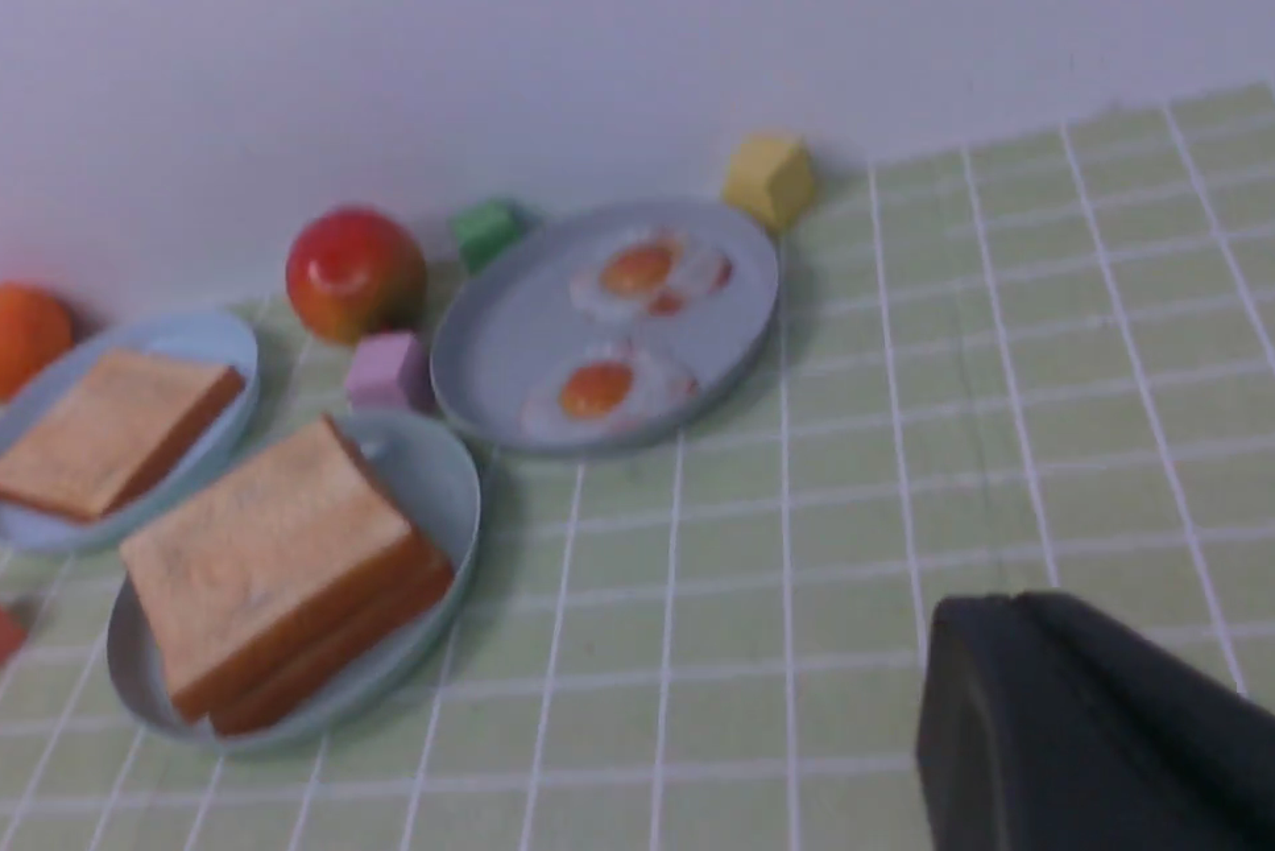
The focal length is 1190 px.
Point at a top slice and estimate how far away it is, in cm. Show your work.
Location: (131, 417)
Opposite edges: (37, 509), (188, 362)
Apparent size = sqrt((188 - 37)**2 + (509 - 362)**2) = 211 px
Actual size ~ 11.9 cm
Depth = focal length * actual size / apparent size = 1190 * 11.9 / 211 = 67.1 cm
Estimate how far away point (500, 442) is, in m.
0.579
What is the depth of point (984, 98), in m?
0.623
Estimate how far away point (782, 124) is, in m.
0.649
